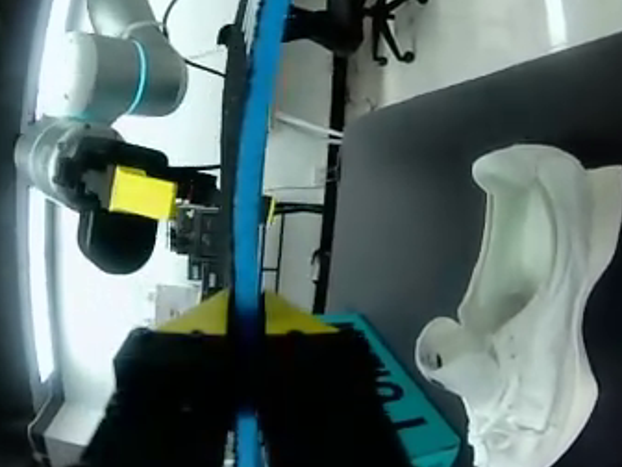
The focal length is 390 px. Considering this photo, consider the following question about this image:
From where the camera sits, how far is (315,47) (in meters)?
3.14

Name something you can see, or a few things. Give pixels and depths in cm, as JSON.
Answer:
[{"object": "insole", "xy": [263, 89], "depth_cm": 8.2}, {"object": "shoe", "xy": [532, 312], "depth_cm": 21.9}]

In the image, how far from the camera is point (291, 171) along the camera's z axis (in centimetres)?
339.4

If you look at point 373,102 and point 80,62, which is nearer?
point 80,62

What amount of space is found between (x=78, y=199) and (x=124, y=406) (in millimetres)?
284

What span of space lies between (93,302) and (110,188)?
3.77 meters

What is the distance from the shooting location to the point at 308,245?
360.6 cm

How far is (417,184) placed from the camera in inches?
22.25

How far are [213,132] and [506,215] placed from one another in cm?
309.9

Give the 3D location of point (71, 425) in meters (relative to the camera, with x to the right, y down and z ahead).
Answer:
(-2.388, 2.236, 3.274)

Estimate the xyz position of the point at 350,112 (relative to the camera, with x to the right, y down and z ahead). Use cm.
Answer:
(35.6, -101.1, 319.4)

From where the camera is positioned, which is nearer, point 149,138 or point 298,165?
point 149,138

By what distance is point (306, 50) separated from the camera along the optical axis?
123.12 inches

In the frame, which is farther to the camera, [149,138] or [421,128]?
[149,138]

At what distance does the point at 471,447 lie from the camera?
373 mm

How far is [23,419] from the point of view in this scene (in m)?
3.12

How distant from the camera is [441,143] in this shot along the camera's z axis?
0.50m

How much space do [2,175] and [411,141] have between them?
3.47 meters
